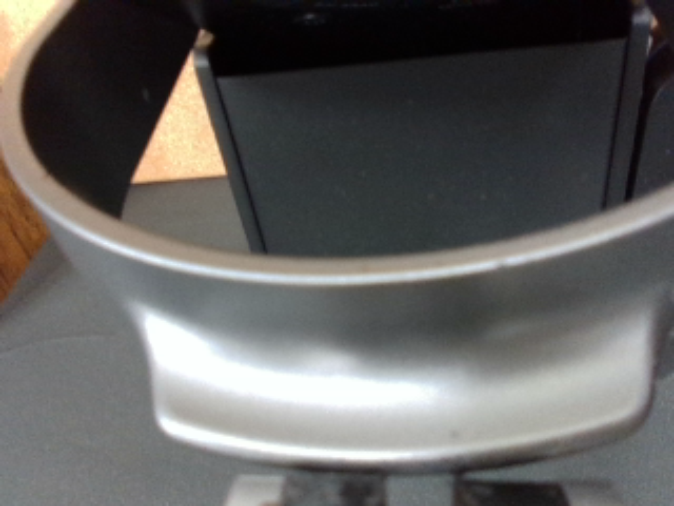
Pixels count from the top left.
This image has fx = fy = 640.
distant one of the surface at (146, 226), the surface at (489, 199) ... the surface at (146, 226)
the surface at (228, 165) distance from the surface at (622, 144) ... 4.5 in
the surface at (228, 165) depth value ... 7.7 in
